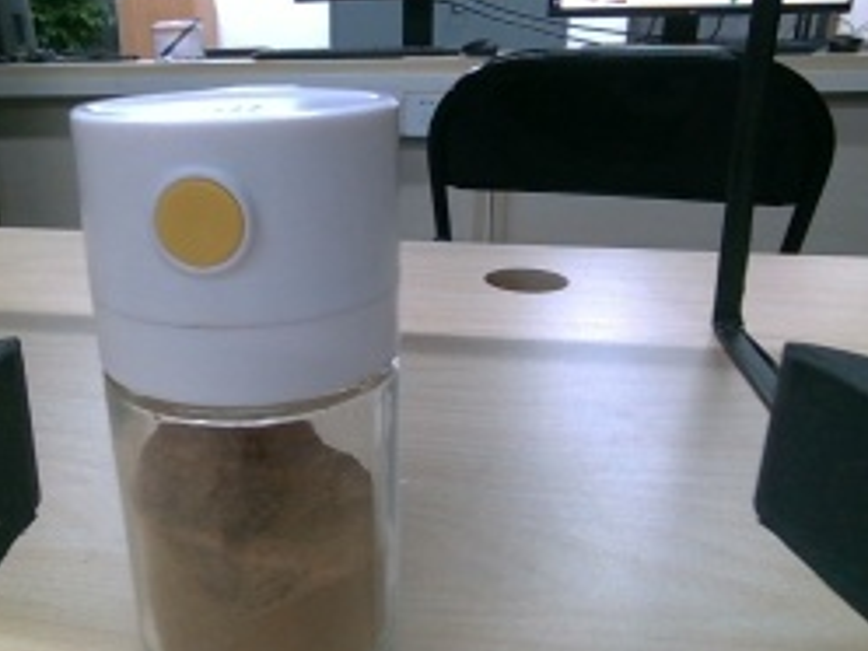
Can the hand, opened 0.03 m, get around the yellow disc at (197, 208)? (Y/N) Y
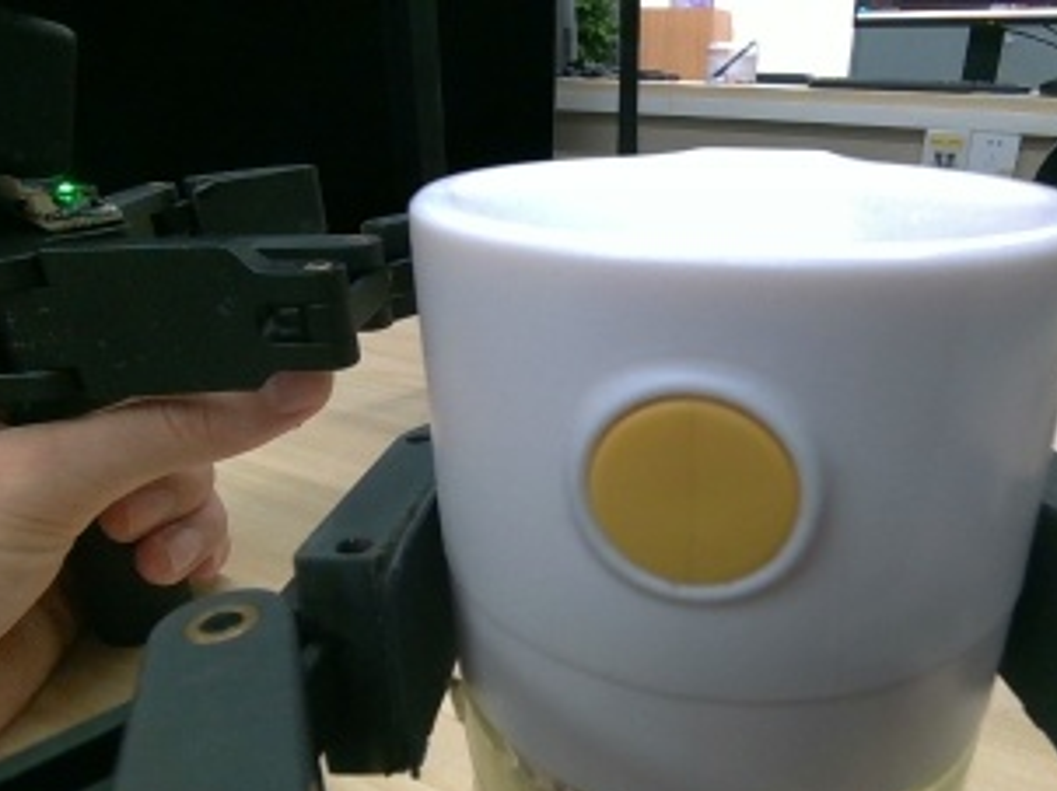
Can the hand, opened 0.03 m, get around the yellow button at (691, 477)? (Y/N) Y
